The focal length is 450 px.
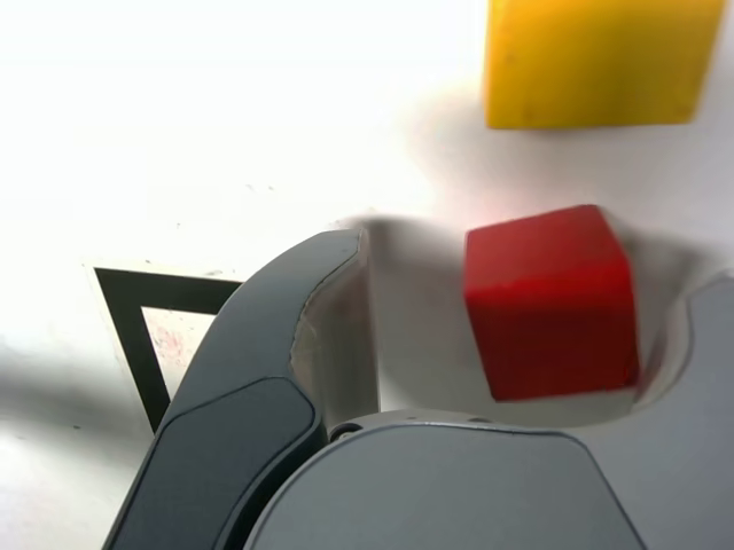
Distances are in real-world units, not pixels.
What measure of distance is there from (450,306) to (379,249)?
1.34 inches

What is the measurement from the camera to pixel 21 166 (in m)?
0.175

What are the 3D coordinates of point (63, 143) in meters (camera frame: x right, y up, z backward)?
(-0.112, 0.049, -0.166)

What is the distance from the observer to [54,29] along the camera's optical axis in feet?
0.476

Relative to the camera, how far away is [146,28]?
0.139 meters

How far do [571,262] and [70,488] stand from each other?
340mm

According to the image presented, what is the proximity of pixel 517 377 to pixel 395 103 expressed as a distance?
87 millimetres

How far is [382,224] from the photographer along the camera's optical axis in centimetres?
15.4

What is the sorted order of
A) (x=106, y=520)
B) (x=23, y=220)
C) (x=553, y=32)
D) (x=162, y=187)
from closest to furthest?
(x=553, y=32)
(x=162, y=187)
(x=23, y=220)
(x=106, y=520)

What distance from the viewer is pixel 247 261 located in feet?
0.572

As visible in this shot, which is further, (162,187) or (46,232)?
(46,232)

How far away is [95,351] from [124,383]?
0.071 ft

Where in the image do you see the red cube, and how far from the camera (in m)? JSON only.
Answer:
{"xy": [551, 301], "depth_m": 0.111}

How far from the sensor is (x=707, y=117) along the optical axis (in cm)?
11.9

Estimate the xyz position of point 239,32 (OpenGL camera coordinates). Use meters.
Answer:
(-0.037, 0.073, -0.134)

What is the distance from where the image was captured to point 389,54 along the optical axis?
128mm

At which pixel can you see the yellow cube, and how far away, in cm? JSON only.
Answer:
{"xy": [592, 56], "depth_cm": 8.6}

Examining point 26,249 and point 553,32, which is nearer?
point 553,32

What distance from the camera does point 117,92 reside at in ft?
0.497
